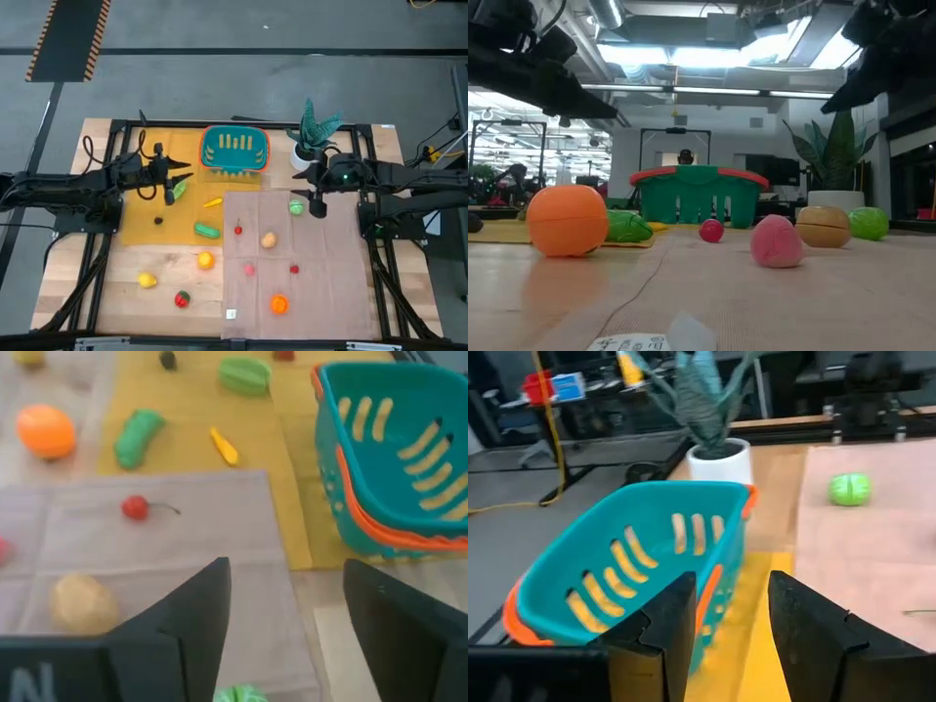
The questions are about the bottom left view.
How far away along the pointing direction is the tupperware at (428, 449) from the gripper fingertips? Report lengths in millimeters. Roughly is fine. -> Approximately 291 mm.
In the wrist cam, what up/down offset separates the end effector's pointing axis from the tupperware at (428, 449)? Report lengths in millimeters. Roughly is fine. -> 7 mm up relative to the gripper axis.
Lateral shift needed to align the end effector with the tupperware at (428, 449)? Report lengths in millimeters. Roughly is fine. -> Should be 202 mm right.
